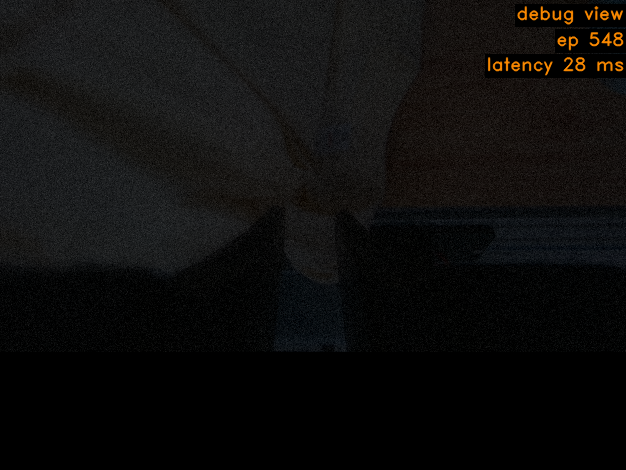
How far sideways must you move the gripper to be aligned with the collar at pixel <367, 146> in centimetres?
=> Right by 5.0 cm.
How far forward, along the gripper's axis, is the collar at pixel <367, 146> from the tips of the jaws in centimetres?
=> 10.5 cm.
